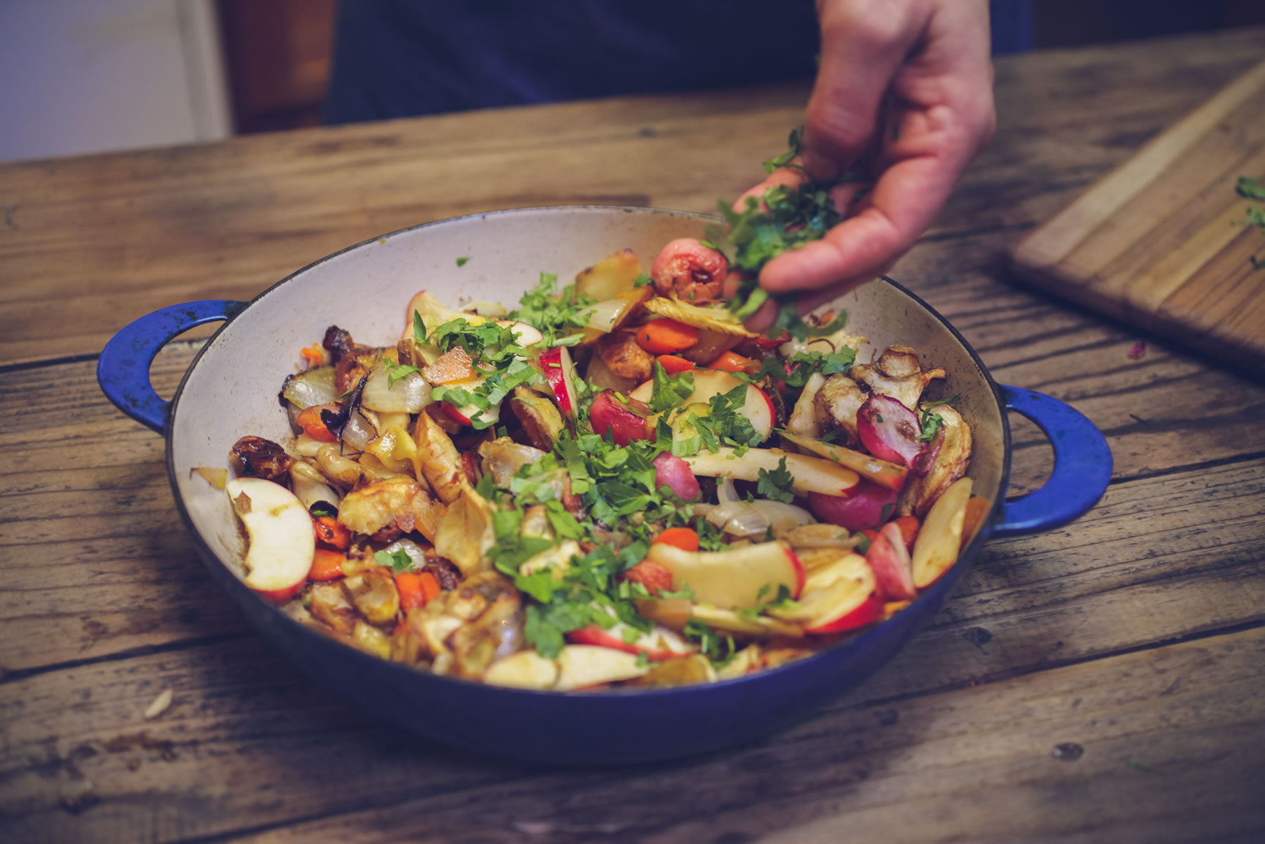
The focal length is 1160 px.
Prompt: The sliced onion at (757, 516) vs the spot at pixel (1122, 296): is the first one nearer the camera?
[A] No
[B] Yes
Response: B

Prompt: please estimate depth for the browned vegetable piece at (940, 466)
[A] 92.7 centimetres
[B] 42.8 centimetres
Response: B

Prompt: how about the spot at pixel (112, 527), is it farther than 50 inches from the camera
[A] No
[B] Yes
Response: A

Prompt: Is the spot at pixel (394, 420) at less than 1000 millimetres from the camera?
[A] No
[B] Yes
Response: B

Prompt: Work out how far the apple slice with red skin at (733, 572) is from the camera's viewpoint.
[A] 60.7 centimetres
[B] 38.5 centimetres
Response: B

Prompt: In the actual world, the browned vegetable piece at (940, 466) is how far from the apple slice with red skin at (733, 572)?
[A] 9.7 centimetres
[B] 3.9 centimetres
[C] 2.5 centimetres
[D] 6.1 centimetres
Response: A

